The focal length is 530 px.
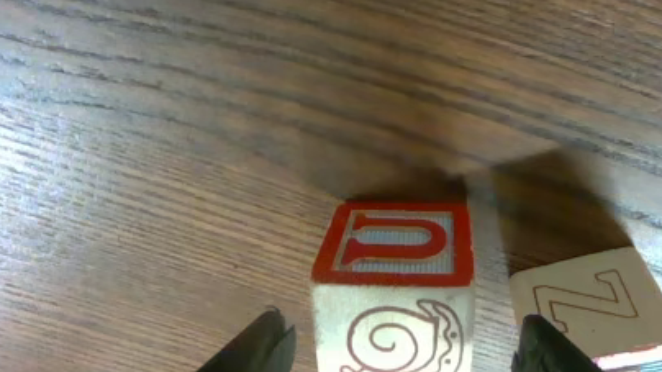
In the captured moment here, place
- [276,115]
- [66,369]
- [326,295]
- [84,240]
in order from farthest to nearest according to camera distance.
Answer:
[66,369] > [84,240] > [276,115] > [326,295]

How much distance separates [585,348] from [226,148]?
0.279 ft

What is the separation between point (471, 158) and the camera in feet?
0.37

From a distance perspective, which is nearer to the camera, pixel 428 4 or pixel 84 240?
pixel 428 4

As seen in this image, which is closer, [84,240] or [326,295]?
[326,295]

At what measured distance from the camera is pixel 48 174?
0.13 m

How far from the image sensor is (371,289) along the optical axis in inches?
3.69

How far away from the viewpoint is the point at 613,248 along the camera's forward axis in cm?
11.6

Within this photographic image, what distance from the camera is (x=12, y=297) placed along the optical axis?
0.15 m

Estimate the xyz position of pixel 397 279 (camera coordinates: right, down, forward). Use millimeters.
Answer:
(12, 16, 94)

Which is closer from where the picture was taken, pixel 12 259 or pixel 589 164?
pixel 589 164

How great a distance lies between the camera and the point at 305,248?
5.14 inches

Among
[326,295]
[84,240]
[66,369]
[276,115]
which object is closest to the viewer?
[326,295]

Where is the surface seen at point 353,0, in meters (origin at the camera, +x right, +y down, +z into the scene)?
(0.004, -0.036, 0.103)

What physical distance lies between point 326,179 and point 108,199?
53mm

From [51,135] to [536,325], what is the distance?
0.11 m

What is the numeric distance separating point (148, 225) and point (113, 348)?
43 mm

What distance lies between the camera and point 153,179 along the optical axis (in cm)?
13.0

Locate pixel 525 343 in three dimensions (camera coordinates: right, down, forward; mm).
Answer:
(32, 26, 87)

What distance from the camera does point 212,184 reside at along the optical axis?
127mm

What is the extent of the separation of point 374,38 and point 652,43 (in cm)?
5.5

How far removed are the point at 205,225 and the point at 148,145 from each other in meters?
0.02

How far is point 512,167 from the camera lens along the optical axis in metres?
0.11
